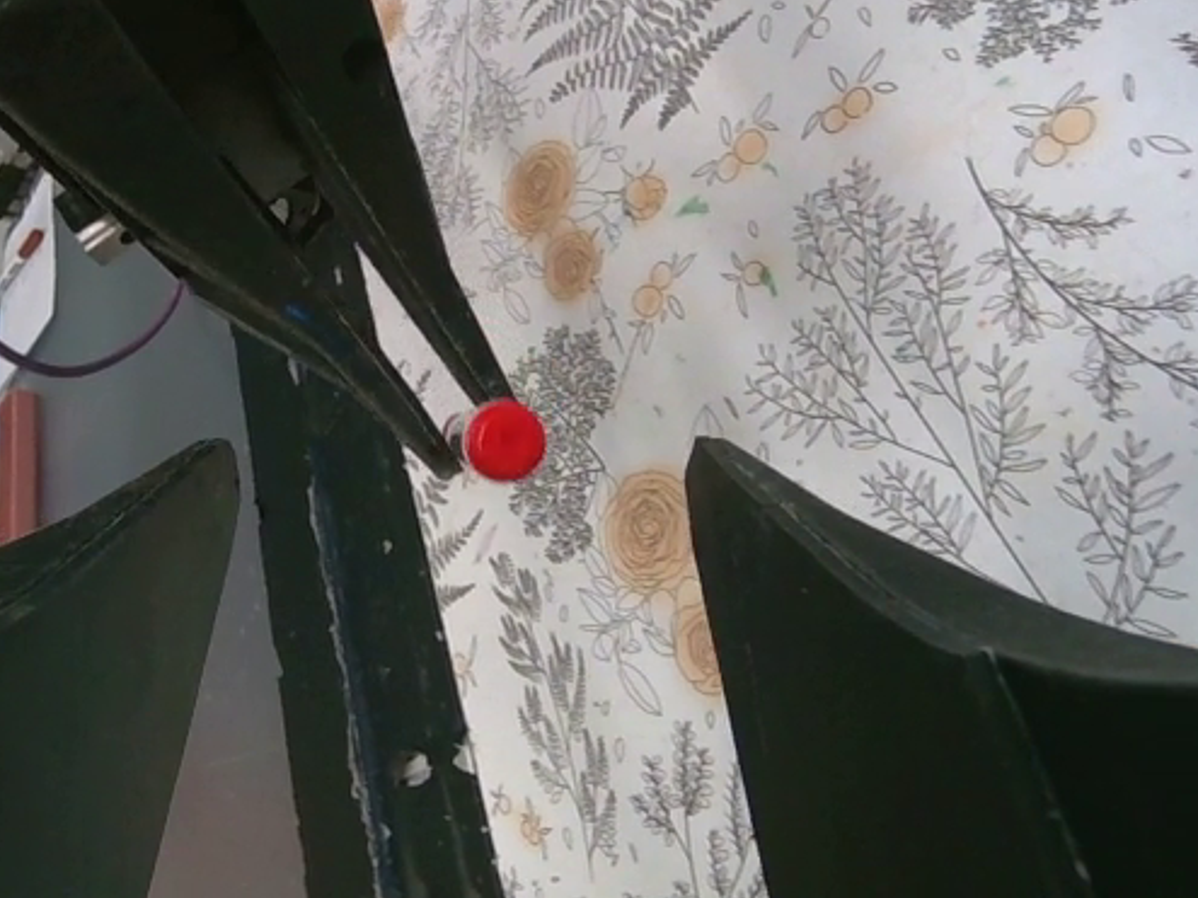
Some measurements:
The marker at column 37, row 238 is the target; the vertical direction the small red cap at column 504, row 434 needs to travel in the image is up.
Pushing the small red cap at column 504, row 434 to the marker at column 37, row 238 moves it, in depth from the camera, farther
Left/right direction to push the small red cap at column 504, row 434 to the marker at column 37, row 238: left.
